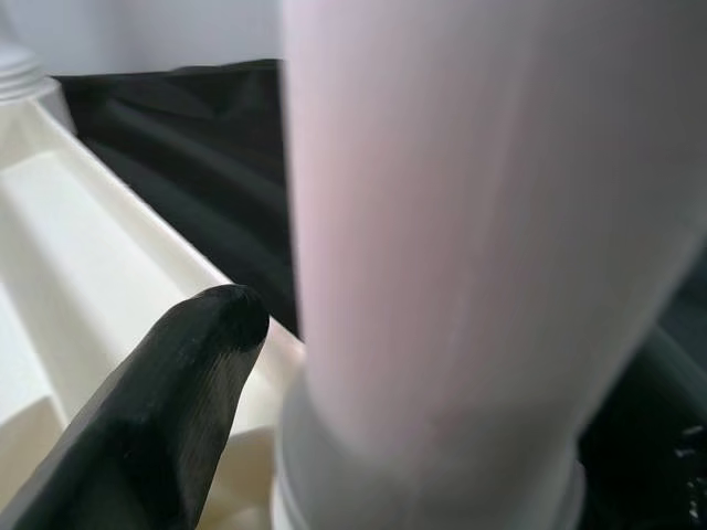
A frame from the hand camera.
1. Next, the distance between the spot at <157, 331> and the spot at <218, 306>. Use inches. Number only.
0.4
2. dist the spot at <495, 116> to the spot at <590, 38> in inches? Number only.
0.7
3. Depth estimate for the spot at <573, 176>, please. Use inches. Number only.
2.8
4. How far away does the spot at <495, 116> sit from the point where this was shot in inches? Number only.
2.8
